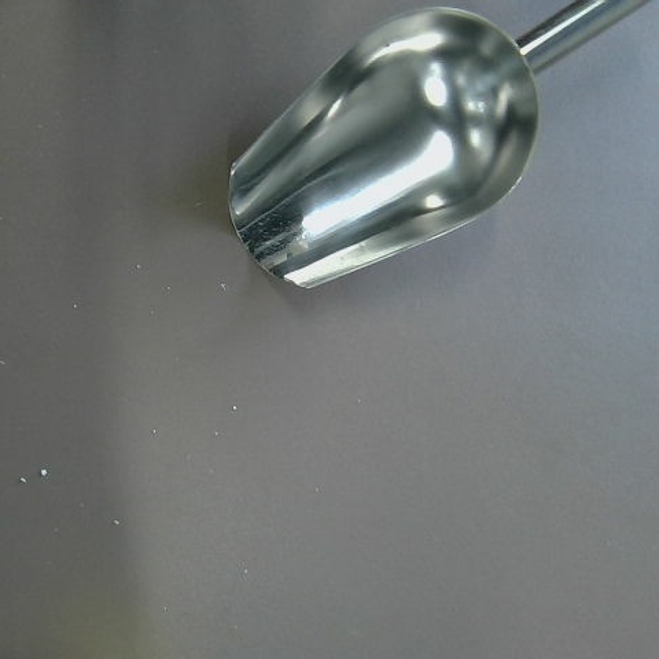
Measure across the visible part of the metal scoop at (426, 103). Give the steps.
Actual span ≈ 9.8 cm
Edges: (366, 37), (507, 192)
Span in pixels = sqrt((507 - 366)^2 + (192 - 37)^2) = 210 px
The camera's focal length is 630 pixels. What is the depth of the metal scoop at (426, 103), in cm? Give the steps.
Distance from the camera = focal length * actual span / span in pixels = 630 * 9.8 / 210 = 29.4 cm
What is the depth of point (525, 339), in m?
0.338
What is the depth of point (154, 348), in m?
0.325
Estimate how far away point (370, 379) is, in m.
0.334
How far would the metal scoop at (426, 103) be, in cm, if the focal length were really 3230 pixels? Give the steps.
Distance from the camera = focal length * actual span / span in pixels = 3230 * 9.8 / 210 = 150.7 cm
